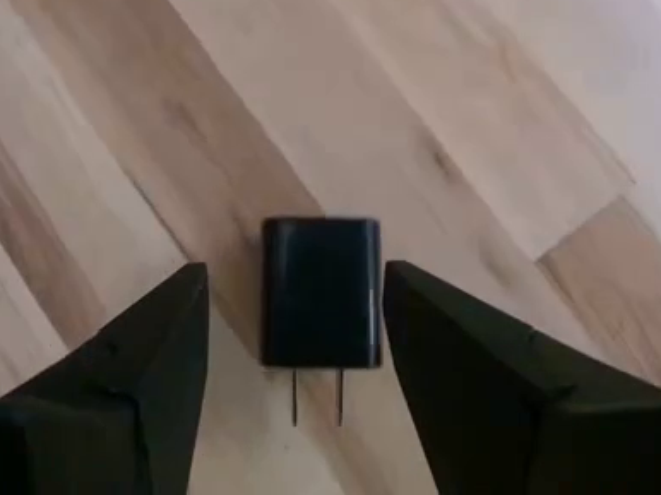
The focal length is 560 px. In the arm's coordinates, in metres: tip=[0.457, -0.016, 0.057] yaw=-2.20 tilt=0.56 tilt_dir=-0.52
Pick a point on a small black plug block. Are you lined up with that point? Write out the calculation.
Small black plug block: at (321, 290)
Where the gripper would land: (307, 287)
Error right in the picture ≈ 0.003 m
Error up in the picture ≈ 0.000 m
Picture right, in the arm's axes = (cos(yaw), sin(yaw)) = (cos(-2.20), sin(-2.20)) = (-0.589, -0.808)
Picture up, in the arm's axes = (-sin(yaw), cos(yaw)) = (0.808, -0.589)
Move = error right × picture right + error up × picture up = 0.003 × (-0.589, -0.808) + 0.000 × (0.808, -0.589) = (-0.002, -0.002) m
Target = tip + move = (0.457, -0.016) + (-0.002, -0.002) = (0.455, -0.018) m
Distance to move = √((-0.002)² + (-0.002)²) = 0.003 m
Lined up (within 0.02 m)? 0.003 < 0.02, so yes
